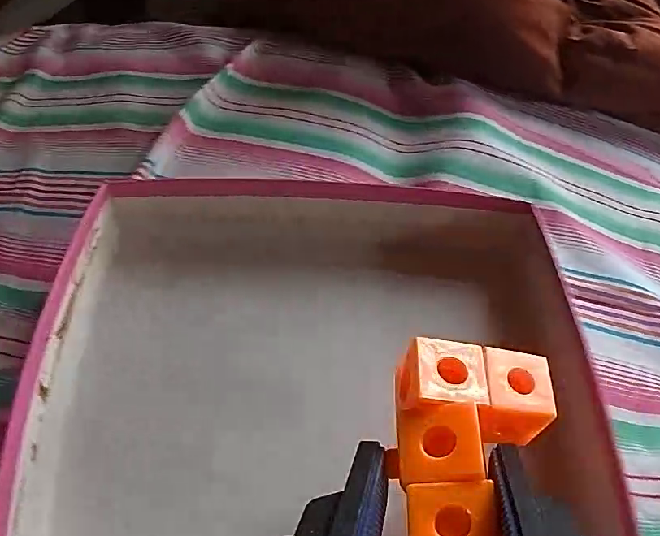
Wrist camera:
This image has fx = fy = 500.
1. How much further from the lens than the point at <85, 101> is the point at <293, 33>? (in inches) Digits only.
2.3
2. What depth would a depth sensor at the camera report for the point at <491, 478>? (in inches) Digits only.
3.9
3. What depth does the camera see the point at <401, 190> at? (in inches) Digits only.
8.0
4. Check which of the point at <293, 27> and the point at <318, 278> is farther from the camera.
point at <293, 27>
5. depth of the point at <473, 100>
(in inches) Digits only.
12.1
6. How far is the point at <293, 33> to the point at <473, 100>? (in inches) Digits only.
6.0
